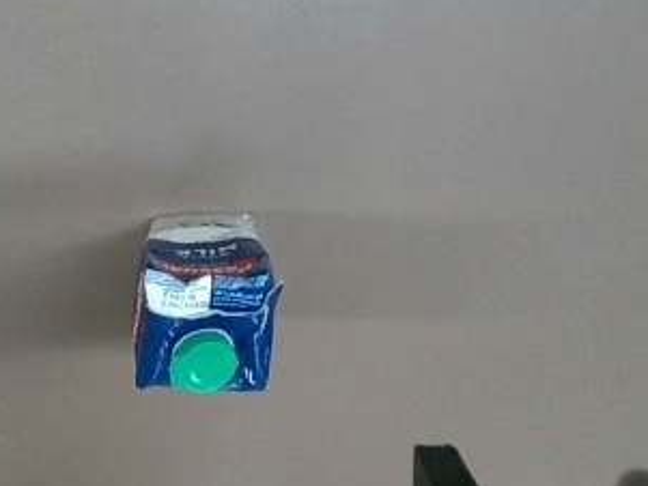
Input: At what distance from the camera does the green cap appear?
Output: About 41.9 cm
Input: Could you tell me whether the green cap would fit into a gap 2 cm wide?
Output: No
